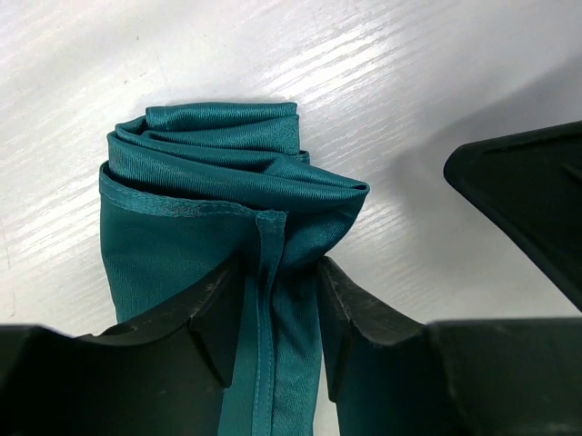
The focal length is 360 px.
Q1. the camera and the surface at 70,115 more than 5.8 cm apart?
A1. yes

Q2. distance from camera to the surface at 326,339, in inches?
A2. 4.5 in

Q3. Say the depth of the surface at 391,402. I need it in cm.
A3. 5.1 cm

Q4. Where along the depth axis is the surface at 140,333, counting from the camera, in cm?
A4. 6.9 cm

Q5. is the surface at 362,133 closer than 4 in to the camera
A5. no

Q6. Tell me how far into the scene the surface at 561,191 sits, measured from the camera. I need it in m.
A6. 0.093 m

